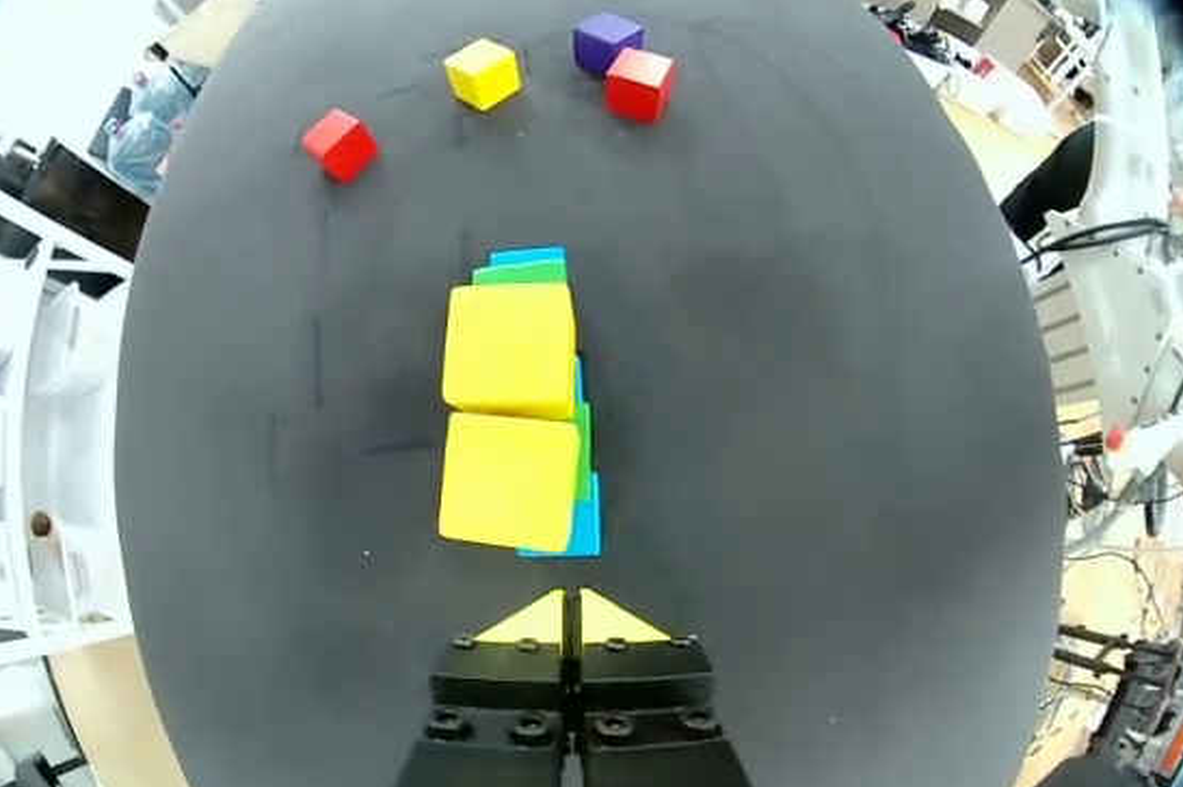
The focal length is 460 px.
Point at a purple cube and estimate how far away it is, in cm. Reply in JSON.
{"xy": [604, 33], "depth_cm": 19.0}
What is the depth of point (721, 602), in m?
0.181
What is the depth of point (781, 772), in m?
0.166
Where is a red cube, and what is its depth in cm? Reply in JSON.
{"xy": [639, 76], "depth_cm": 18.5}
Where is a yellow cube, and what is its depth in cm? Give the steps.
Location: (509, 468)
Endpoints: (445, 476), (574, 488)
Size in pixels = √((574 - 445)² + (488 - 476)²) = 130 px
Real size ≈ 3.1 cm
Distance = focal length × real size / size in pixels = 460 × 3.1 / 130 = 11.0 cm
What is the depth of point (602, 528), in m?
0.189
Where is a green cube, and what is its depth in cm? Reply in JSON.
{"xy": [528, 271], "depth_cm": 14.2}
